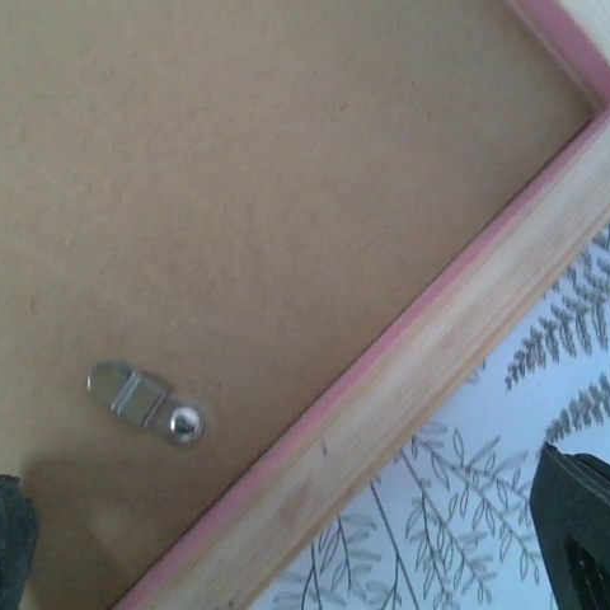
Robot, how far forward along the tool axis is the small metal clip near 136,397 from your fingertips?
I'd say 1.4 cm.
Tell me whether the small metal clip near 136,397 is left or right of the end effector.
Left, judging by the image.
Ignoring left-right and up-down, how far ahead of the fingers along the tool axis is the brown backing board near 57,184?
I'd say 2.9 cm.
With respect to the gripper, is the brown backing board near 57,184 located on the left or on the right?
Looks like left.
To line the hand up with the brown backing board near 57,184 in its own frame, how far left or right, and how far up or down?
You'd move 4.3 cm to the left and 4.9 cm up.
